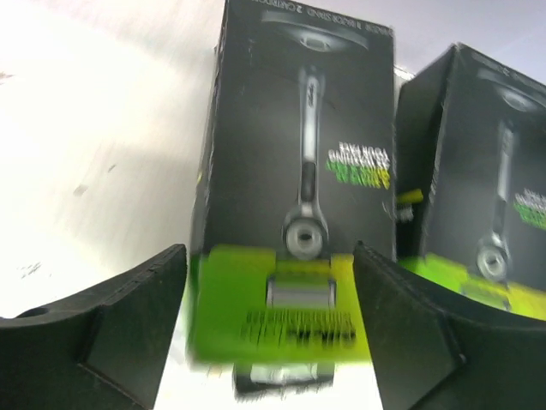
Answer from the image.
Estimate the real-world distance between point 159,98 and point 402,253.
0.171 m.
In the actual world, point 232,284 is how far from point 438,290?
0.084 m.
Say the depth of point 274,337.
0.146 m.
